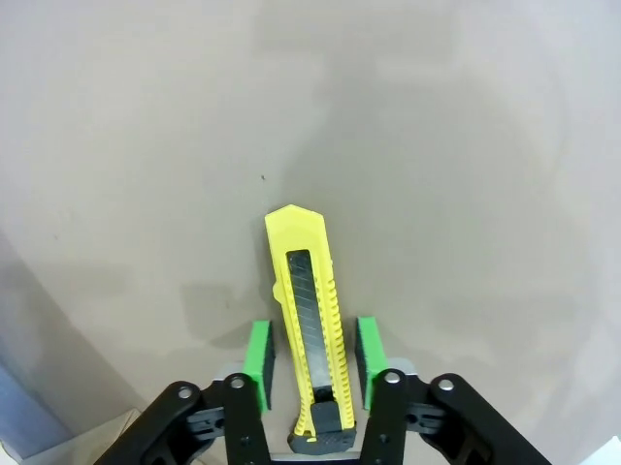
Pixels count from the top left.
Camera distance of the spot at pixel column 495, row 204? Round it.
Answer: 14 cm.
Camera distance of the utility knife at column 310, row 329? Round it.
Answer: 15 cm.
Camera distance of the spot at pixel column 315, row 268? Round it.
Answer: 14 cm.
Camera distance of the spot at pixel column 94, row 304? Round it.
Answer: 16 cm.
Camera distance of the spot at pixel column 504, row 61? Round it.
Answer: 12 cm.
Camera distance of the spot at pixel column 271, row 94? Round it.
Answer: 13 cm.
